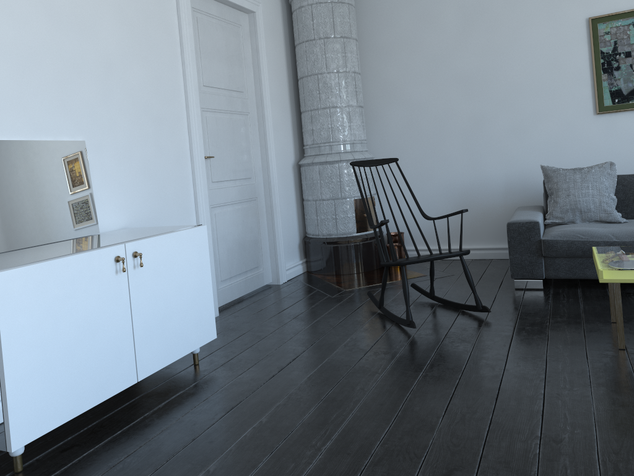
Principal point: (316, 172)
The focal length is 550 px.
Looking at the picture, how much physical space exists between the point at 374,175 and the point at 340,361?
2564mm

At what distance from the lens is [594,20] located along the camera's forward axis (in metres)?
4.56

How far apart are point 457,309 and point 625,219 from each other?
1517mm

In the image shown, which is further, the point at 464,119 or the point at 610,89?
the point at 464,119

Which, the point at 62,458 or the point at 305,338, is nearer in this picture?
the point at 62,458

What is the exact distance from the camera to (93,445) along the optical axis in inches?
82.8

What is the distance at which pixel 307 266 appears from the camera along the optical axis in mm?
5166

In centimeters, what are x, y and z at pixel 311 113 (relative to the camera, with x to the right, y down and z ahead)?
(-5, -54, 501)

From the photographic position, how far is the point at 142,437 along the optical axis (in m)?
2.13

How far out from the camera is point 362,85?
544 cm

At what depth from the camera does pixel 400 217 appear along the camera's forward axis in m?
5.35

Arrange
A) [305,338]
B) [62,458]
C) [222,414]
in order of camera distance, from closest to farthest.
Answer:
[62,458], [222,414], [305,338]

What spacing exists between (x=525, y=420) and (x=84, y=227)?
7.30ft

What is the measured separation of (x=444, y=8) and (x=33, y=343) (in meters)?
4.38

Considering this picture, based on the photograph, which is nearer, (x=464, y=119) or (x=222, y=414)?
(x=222, y=414)

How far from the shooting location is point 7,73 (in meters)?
2.55

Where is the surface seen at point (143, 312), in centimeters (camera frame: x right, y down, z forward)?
(-78, 63, 245)

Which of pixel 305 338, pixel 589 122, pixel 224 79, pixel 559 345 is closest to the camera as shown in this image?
pixel 559 345

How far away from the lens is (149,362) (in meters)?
2.47

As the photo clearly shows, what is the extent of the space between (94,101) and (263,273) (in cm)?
217

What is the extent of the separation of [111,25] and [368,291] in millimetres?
2578

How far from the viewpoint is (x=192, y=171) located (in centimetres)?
375

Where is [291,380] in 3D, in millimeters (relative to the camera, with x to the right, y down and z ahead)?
(-121, 977, 2572)
